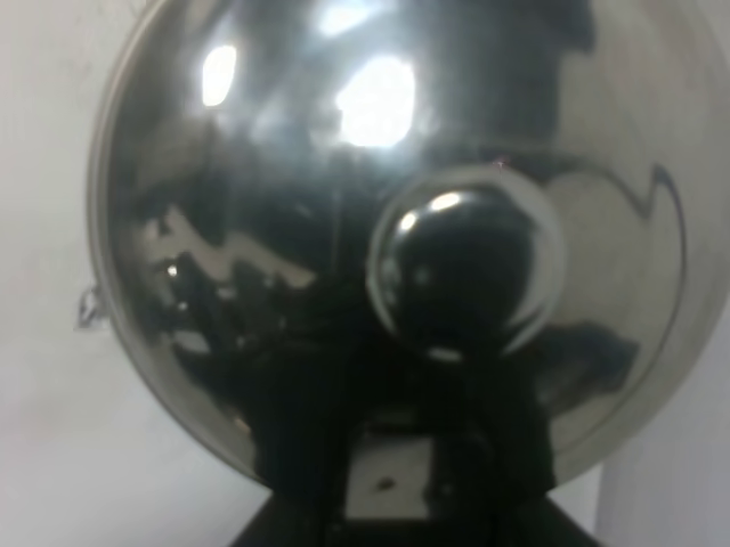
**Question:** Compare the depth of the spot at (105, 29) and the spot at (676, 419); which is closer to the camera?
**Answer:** the spot at (105, 29)

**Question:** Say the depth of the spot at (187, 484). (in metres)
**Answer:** approximately 0.194 meters

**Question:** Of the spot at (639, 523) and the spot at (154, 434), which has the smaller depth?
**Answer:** the spot at (154, 434)

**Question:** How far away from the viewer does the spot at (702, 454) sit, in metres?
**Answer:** approximately 0.314 meters

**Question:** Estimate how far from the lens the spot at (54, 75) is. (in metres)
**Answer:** approximately 0.166 meters

